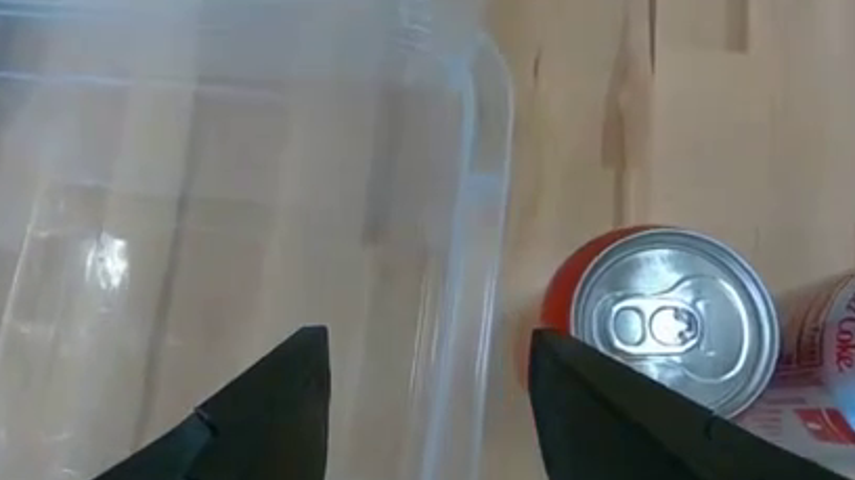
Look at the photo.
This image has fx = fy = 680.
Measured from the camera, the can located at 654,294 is 18.4 centimetres away.
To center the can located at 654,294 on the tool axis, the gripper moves 6.7 centimetres to the right and 2.2 centimetres down.
